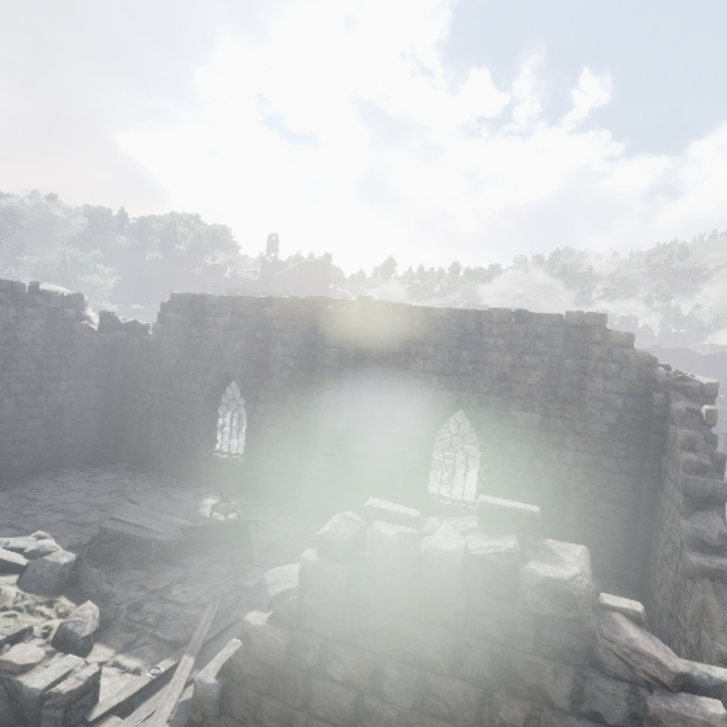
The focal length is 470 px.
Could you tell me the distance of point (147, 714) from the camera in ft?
22.1

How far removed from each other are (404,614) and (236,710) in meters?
2.35

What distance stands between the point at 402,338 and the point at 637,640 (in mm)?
11083

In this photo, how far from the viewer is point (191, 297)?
1737 cm

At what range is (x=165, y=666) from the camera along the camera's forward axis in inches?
307

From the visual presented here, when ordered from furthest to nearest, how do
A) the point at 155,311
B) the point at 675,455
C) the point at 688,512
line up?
the point at 155,311
the point at 675,455
the point at 688,512

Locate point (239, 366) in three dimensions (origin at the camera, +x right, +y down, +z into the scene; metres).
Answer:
(-4.36, 0.12, 16.66)

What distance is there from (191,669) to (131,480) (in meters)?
10.8

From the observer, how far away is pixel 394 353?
14521 mm

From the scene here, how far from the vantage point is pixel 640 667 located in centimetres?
367

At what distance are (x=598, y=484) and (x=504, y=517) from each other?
31.3ft

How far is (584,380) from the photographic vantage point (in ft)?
40.8

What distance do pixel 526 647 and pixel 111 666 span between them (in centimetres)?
729

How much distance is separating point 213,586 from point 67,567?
287 cm

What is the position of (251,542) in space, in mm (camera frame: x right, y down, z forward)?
(-2822, 4553, 11952)

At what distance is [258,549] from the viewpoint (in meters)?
12.3

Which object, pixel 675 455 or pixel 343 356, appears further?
pixel 343 356

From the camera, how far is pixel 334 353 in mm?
14650

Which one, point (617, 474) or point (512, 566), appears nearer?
point (512, 566)

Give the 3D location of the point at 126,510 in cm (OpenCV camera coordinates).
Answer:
(-612, 382, 1229)

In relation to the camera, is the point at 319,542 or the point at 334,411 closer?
the point at 319,542

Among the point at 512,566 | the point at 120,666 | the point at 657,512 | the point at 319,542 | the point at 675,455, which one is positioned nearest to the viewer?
the point at 512,566

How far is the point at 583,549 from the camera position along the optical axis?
4280 millimetres
